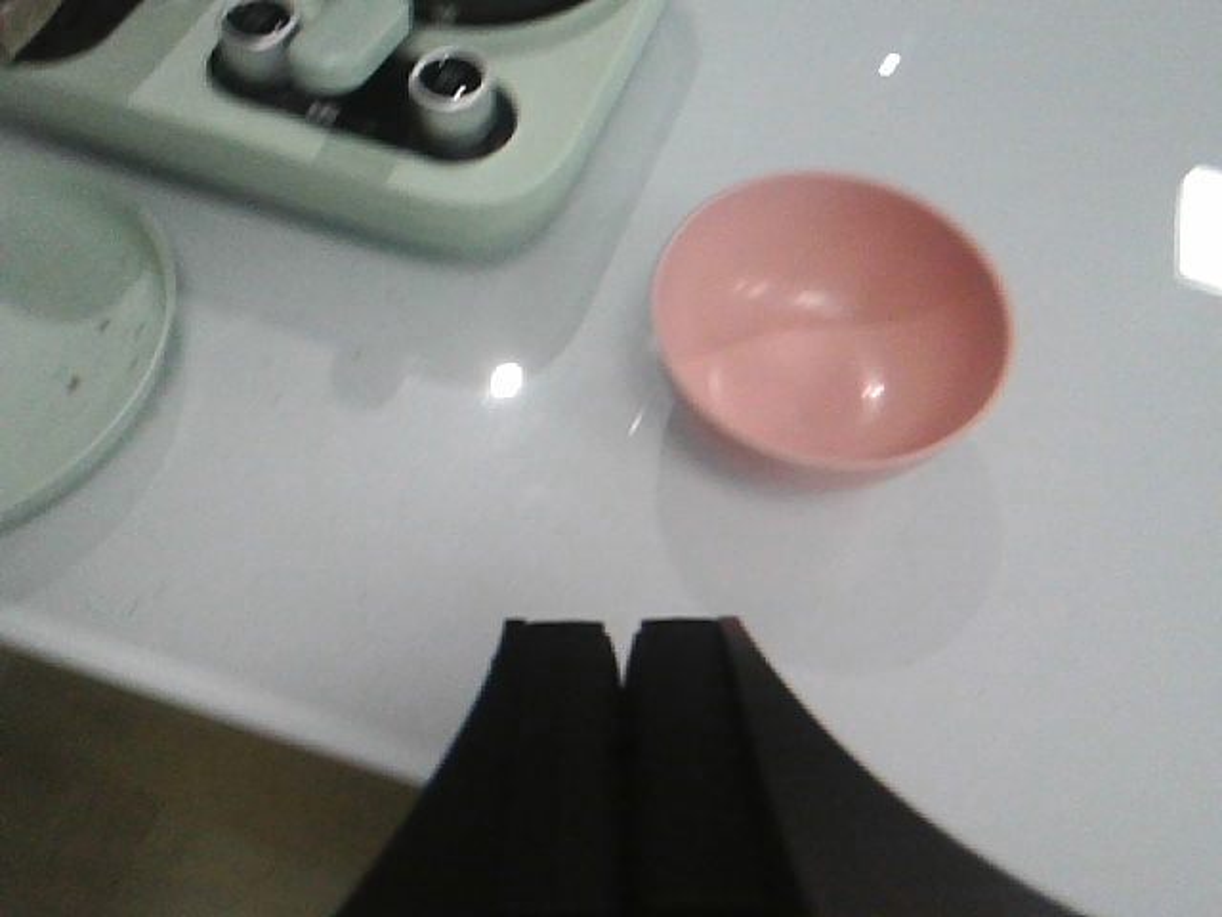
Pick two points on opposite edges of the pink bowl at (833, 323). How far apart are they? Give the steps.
True span: about 13.2 cm
Edge pixels: (658, 265), (1002, 380)
Span in the image = sqrt((1002 - 658)^2 + (380 - 265)^2) = 363 px
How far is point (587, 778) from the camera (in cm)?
8.1
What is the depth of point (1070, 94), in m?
0.513
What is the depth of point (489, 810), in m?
0.077
